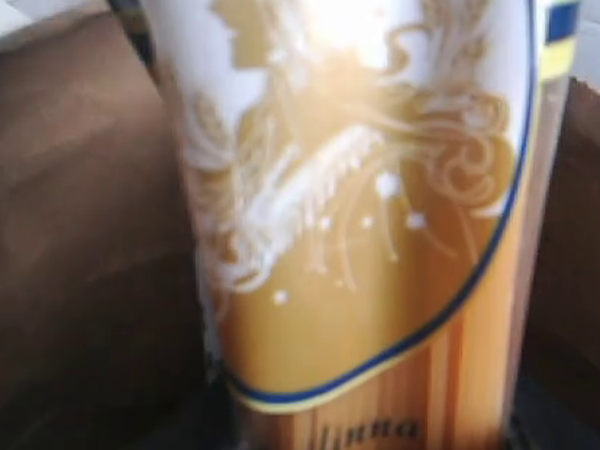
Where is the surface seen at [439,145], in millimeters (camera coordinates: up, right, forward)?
(8, 14, 70)

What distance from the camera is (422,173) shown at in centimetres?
7.1

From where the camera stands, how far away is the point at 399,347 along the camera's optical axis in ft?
0.254

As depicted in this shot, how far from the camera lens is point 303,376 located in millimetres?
78

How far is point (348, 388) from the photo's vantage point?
0.257 ft

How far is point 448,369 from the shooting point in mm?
78

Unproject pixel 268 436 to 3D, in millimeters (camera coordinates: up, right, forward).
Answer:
(-24, -3, 81)

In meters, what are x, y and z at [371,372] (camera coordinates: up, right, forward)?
(-0.016, 0.008, 0.078)

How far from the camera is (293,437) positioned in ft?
0.260

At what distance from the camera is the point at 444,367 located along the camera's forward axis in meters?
0.078

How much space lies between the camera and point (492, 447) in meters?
0.080

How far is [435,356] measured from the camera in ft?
0.253
